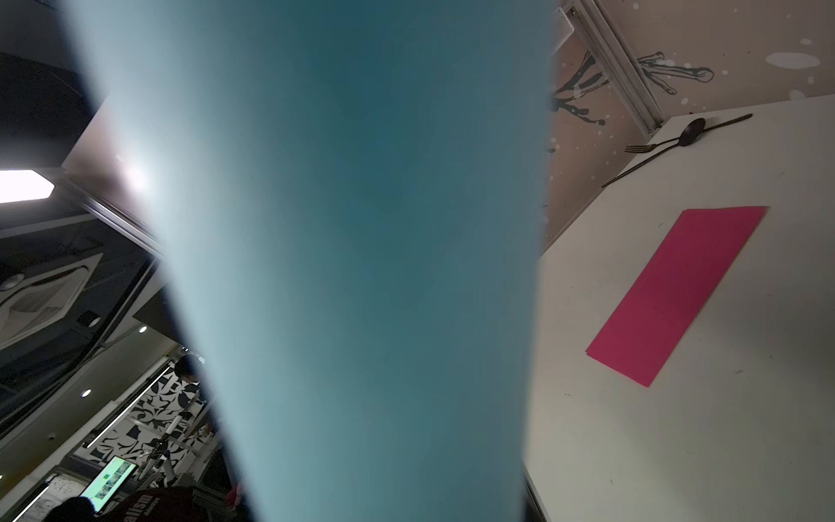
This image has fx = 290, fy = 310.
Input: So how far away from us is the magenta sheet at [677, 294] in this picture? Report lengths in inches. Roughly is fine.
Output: It's 17 in away.
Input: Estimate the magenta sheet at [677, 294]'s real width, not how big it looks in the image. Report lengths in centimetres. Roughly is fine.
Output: Maybe 10 cm.
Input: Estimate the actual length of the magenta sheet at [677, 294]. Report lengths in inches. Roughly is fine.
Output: Looks like 12 in.
